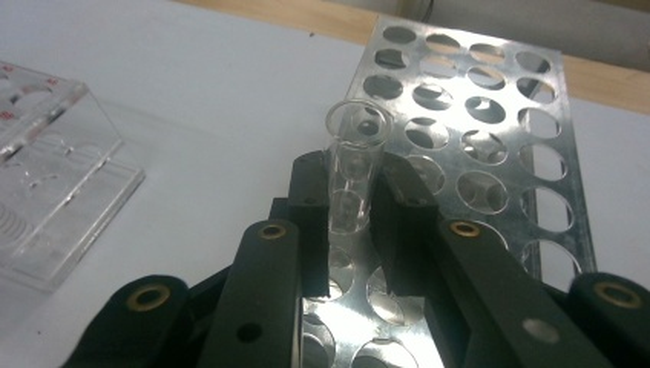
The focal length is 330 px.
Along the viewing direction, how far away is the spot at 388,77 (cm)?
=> around 16.2 centimeters
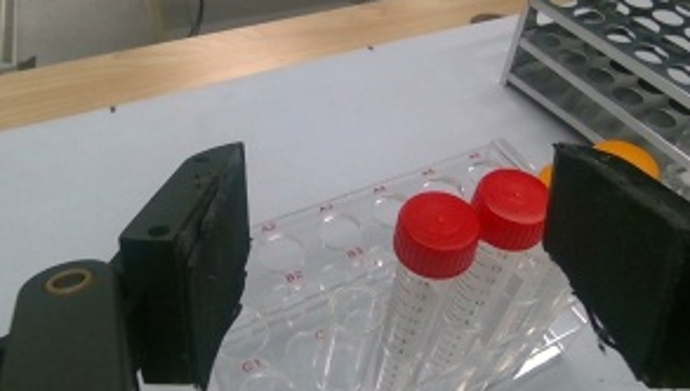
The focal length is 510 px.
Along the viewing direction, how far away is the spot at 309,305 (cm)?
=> around 17.5 centimeters
